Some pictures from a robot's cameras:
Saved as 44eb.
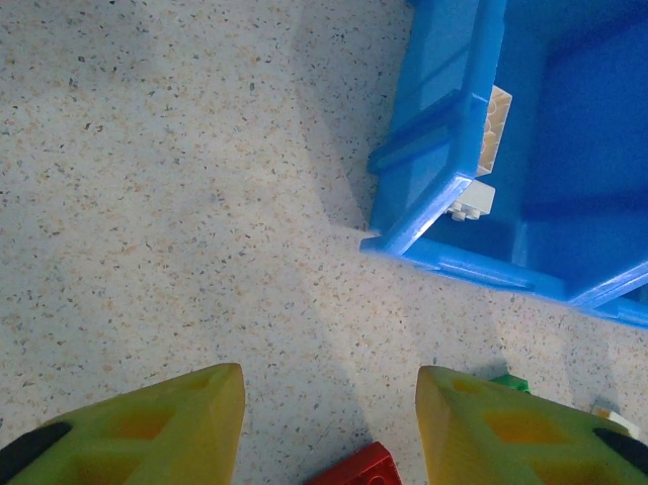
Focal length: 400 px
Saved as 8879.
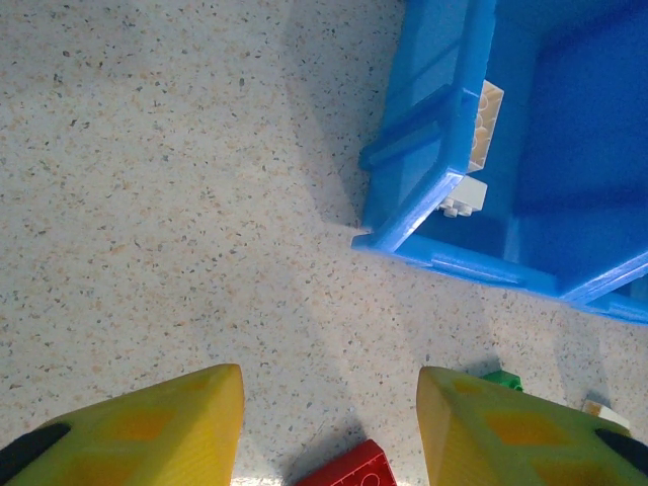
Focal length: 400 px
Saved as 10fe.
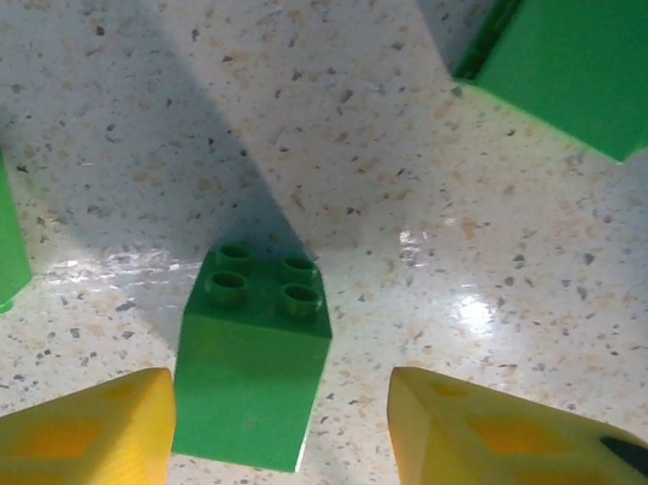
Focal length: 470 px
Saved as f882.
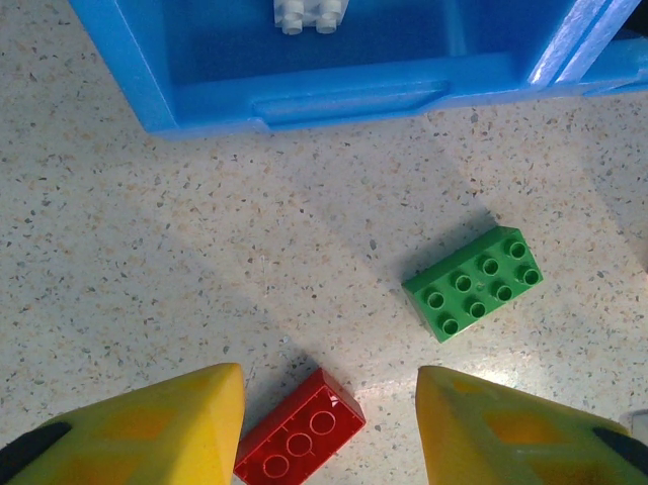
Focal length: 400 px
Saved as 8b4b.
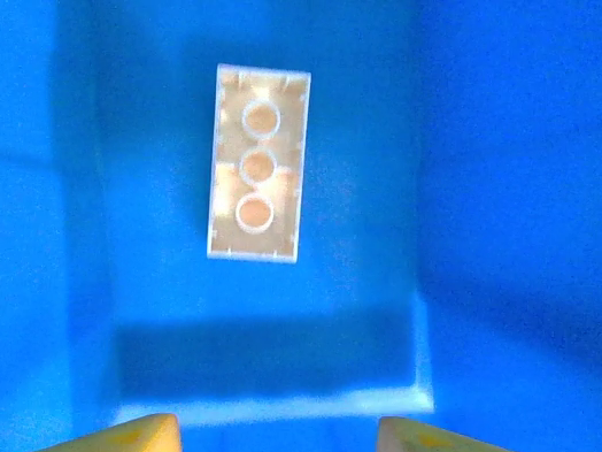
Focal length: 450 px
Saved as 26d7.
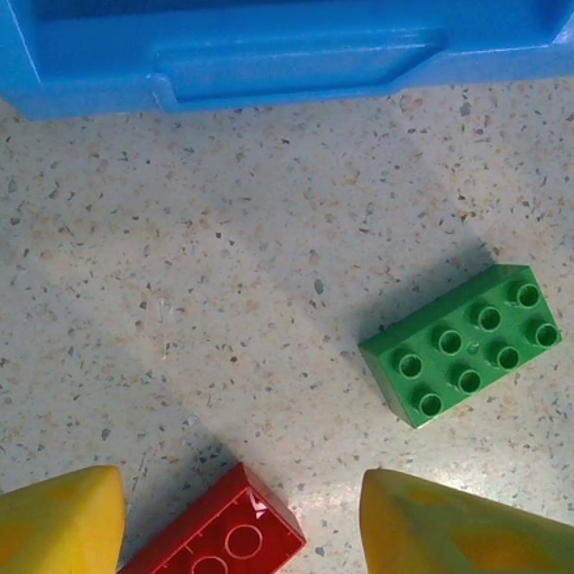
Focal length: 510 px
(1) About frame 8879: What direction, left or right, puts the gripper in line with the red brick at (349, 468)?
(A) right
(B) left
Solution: A
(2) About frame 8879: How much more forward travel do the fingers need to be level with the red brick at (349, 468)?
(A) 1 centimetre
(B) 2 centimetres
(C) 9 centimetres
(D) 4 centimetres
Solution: C
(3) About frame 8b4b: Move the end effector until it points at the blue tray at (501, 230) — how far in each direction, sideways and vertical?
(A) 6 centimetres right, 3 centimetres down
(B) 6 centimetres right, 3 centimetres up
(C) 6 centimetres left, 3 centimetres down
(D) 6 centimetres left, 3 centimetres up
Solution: B
